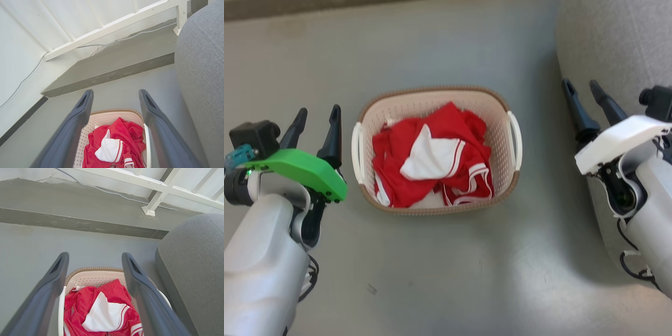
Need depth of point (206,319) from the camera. The distance between the lens and point (206,319) is 428 mm.
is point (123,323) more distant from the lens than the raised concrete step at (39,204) no
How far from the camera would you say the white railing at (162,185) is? Seen from the camera, the white railing at (162,185) lies at a depth of 726 mm.
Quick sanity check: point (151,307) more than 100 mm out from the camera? no
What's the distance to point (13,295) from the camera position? Point (13,295) sits 368 mm from the camera.
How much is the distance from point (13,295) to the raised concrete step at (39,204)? The actual distance between point (13,295) and the raised concrete step at (39,204) is close to 380 mm.
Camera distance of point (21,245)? Relative to the camera, point (21,245) sits at a depth of 470 mm.
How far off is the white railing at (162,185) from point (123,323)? The distance of point (123,323) from the white railing at (162,185) is about 679 mm.
